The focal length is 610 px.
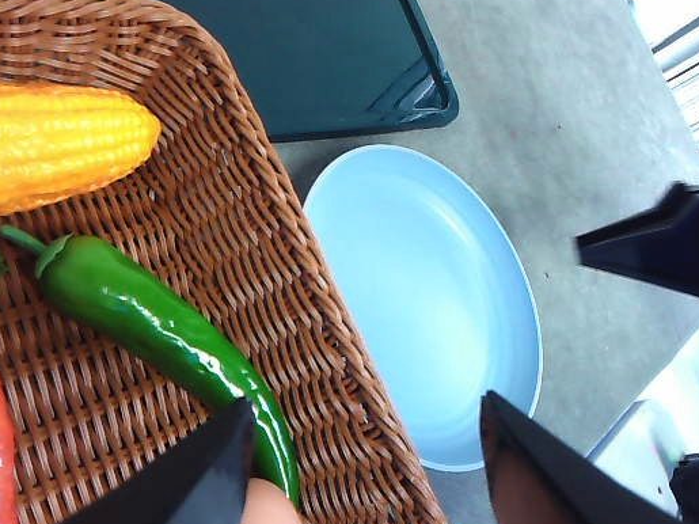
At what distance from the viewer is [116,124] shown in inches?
9.88

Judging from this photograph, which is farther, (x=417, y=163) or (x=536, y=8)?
(x=536, y=8)

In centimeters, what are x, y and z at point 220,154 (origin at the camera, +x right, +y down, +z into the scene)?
(-5.8, -4.9, 28.3)

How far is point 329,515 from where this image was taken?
27.9 centimetres

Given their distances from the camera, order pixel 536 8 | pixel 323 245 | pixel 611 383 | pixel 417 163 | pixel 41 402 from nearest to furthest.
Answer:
pixel 41 402
pixel 323 245
pixel 417 163
pixel 611 383
pixel 536 8

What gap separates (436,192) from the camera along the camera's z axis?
43.8 centimetres

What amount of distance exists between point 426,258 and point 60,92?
9.78 inches

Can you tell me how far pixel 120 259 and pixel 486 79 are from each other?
0.416 meters

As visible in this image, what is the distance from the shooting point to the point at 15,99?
0.223 meters

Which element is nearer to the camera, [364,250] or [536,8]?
[364,250]

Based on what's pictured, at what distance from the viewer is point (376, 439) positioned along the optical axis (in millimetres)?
272

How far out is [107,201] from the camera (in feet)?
0.930

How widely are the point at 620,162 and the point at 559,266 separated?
0.757 ft

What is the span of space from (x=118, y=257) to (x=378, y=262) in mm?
181

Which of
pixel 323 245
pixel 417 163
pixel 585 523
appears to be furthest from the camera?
pixel 417 163

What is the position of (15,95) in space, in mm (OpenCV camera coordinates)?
(-118, -59, 224)

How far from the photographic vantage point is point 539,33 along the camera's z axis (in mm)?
666

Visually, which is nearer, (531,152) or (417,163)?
(417,163)

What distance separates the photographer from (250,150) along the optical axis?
27.6 cm

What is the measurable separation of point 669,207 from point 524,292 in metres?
0.115

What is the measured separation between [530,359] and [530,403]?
33 millimetres

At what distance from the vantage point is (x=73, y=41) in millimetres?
254

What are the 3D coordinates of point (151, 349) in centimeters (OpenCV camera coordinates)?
(-7.7, 3.4, 24.4)
